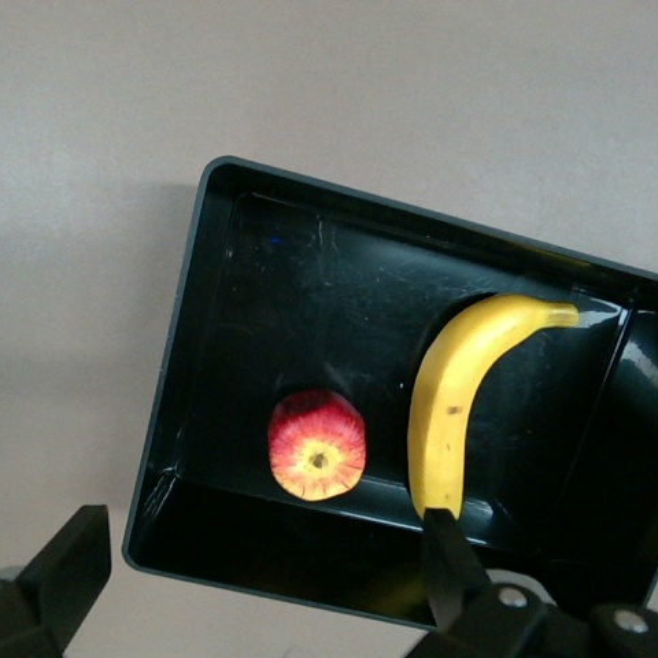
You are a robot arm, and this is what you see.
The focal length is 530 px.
Operator: If the gripper slid straight sideways into the banana, which side of the banana, as the camera sees it, would take the hit, right or left?
Robot: left
Operator: If the photo were rotated a quarter turn clockwise, would the banana end up nearer the top or bottom?
Robot: bottom
